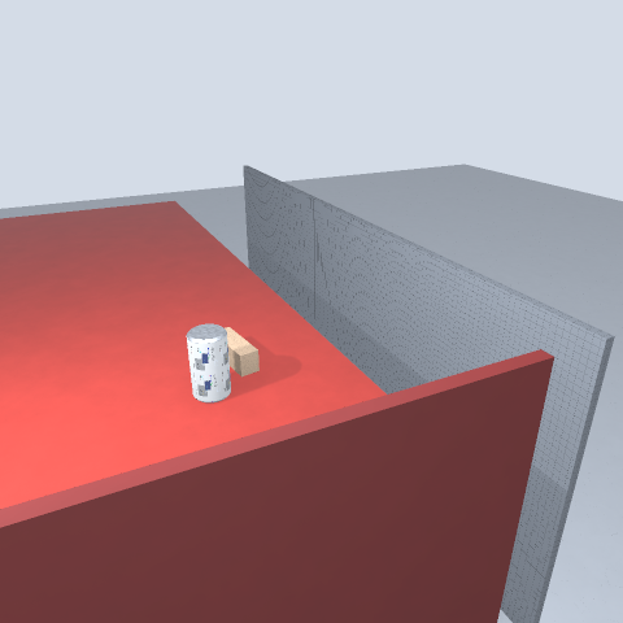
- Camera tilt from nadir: 65°
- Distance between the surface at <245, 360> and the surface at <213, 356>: 4.5 inches
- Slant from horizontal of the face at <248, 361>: 89°
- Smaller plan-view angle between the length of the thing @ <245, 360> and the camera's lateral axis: 55°
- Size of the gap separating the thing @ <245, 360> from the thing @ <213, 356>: 1.4 inches
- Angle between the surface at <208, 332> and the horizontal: 1°
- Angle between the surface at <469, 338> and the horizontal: 90°
